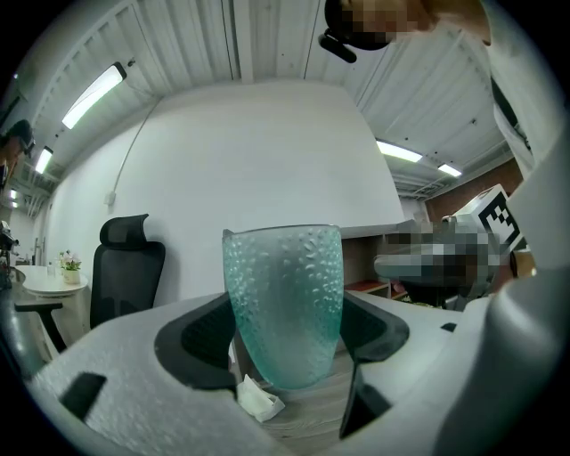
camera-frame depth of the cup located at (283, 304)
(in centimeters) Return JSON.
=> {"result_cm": 6.4}
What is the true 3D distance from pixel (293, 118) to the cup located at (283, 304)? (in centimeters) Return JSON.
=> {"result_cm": 103.8}
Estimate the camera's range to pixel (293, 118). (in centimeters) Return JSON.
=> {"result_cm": 75.6}
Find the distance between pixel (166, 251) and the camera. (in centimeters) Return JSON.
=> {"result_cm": 51.6}
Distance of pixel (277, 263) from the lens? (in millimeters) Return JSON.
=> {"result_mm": 65}
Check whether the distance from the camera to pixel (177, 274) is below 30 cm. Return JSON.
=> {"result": false}
